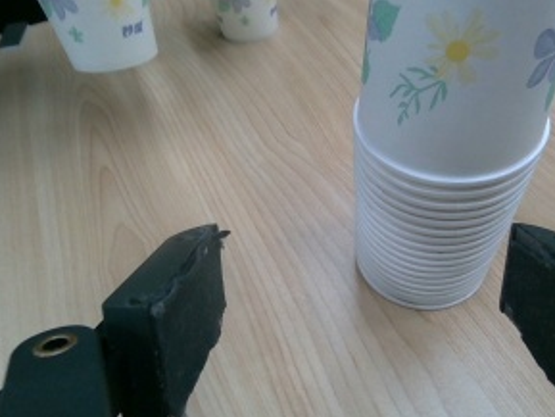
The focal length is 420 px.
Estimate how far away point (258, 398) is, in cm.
19.2
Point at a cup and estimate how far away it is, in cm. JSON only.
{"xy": [102, 27], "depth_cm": 24.0}
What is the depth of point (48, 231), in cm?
26.1
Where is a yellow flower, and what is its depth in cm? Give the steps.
Position in the image: (458, 47)
Opposite edges: (429, 47), (494, 47)
Size in the image = 494 - 429 = 65 px
Physical size ≈ 1.6 cm
Distance from the camera = focal length · physical size / size in the image = 420 · 1.6 / 65 = 10.3 cm
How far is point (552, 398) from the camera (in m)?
0.184
